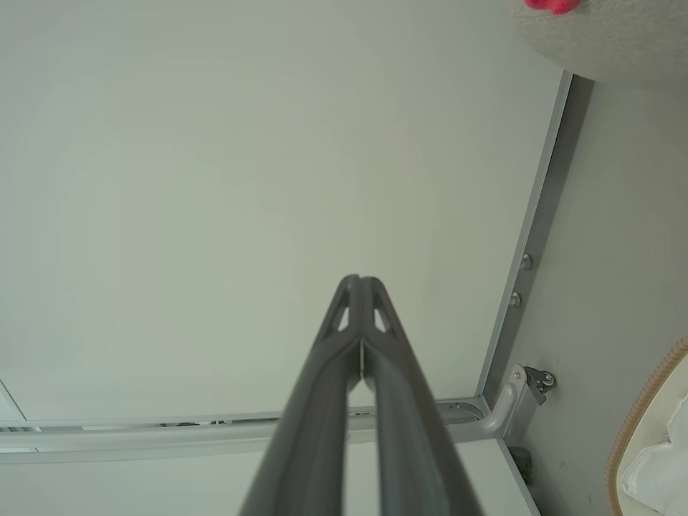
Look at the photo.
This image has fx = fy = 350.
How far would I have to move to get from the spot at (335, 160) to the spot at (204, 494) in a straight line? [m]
0.692
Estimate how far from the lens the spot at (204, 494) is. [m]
0.684
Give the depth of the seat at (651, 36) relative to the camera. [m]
0.185
